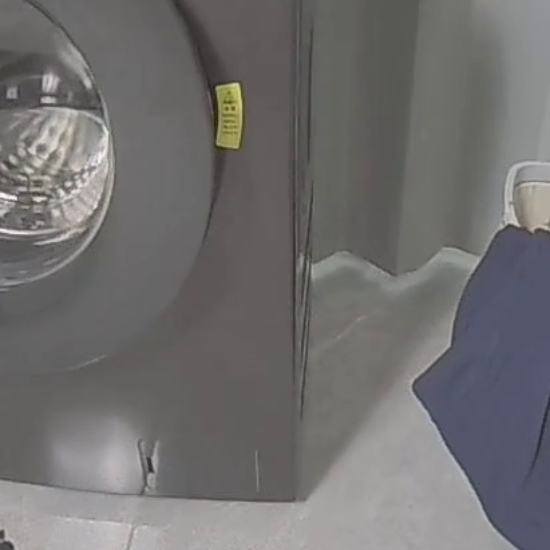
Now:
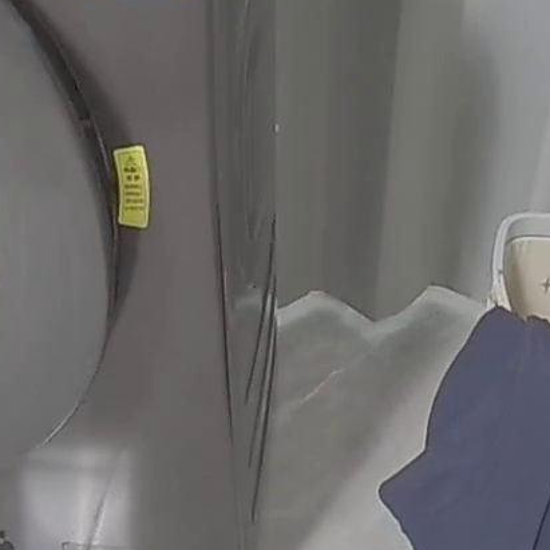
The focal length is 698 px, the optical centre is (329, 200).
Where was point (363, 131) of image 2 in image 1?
[386, 101]
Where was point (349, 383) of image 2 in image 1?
[374, 326]
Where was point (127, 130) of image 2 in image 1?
[228, 70]
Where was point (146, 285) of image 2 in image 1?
[234, 198]
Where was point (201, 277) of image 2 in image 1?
[278, 191]
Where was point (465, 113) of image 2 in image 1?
[475, 86]
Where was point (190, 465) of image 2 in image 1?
[258, 358]
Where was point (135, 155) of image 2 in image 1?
[233, 90]
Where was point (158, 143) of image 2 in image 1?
[252, 81]
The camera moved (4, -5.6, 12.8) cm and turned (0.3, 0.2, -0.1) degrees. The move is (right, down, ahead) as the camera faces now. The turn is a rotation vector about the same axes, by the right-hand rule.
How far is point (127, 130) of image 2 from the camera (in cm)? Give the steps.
Same point in image 1: (228, 70)
Lens distortion: small
Corrected for the turn = (228, 70) rotated by (-0.3, -0.2, 0.1) degrees = (226, 74)
Parallax in x = 226 − 127 = 99 px
Pixels from centre = 226 − 329 = -103 px
Depth = (focal length × move right − pixels from centre × move ahead) ÷ parallax = (698 × 4 − (-103) × 12.8) ÷ 99 = (2792 − (-1318.4)) ÷ 99 = 4110.4 ÷ 99 = 41.5 cm
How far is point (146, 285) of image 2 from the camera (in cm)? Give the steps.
Same point in image 1: (234, 198)
Lens distortion: small
Corrected for the turn = (234, 198) rotated by (-0.3, -0.2, 0.1) degrees = (232, 201)
Parallax in x = 232 − 146 = 86 px
Pixels from centre = 232 − 329 = -97 px
Depth = (focal length × move right − pixels from centre × move ahead) ÷ parallax = (698 × 4 − (-97) × 12.8) ÷ 86 = (2792 − (-1241.6)) ÷ 86 = 4033.6 ÷ 86 = 46.9 cm
